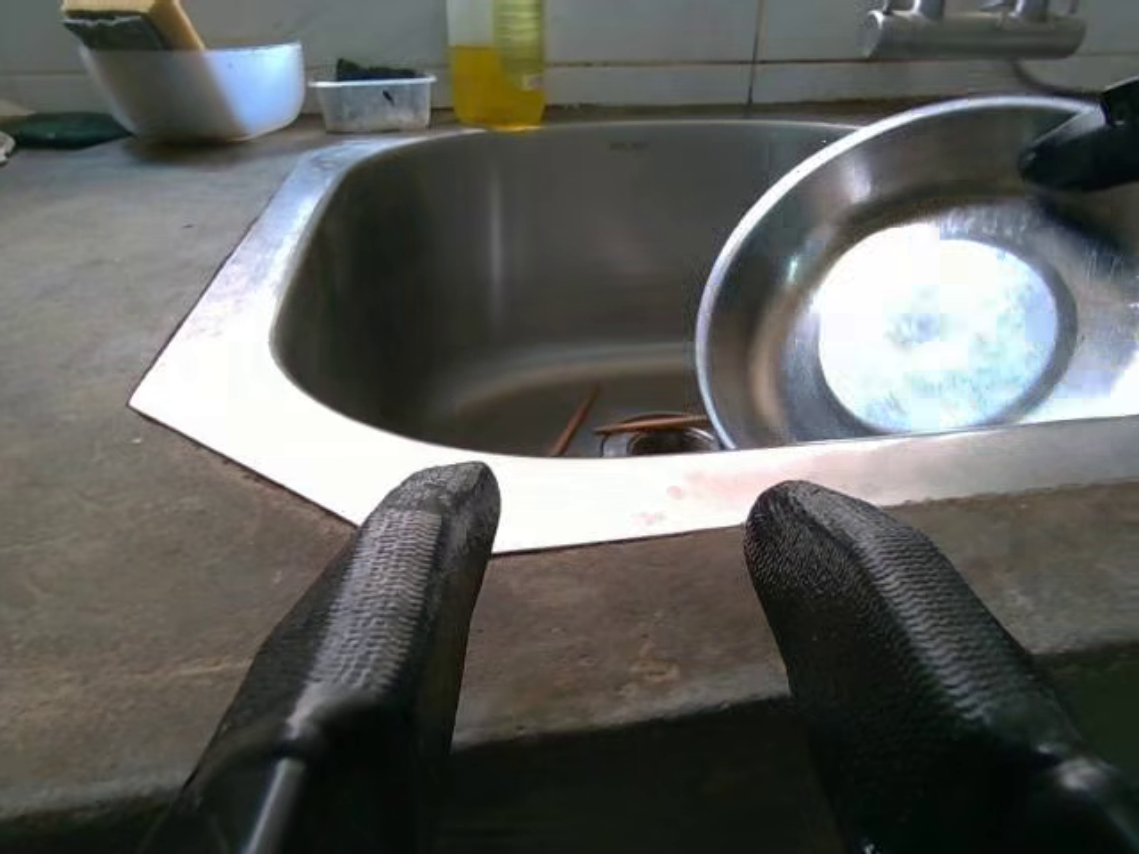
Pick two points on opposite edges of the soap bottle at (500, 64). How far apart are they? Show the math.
Physical size ≈ 6.8 cm
Endpoints: (451, 64), (543, 64)
Size in pixels = 543 - 451 = 92 px
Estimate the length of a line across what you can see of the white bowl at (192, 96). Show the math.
Physical size ≈ 5.5 cm
Endpoints: (192, 50), (193, 141)
Size in pixels = √((193 - 192)² + (141 - 50)²) = 91 px
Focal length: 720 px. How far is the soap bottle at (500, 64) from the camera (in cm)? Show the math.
Distance = focal length × physical size / size in pixels = 720 × 6.8 / 92 = 53.2 cm
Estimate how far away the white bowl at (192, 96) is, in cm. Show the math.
Distance = focal length × physical size / size in pixels = 720 × 5.5 / 91 = 43.5 cm
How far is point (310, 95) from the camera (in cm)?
52.4
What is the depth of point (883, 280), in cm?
30.1
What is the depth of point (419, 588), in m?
0.068
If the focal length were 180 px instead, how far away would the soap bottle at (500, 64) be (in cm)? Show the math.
Distance = focal length × physical size / size in pixels = 180 × 6.8 / 92 = 13.3 cm
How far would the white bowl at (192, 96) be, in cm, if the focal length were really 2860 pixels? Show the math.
Distance = focal length × physical size / size in pixels = 2860 × 5.5 / 91 = 172.9 cm
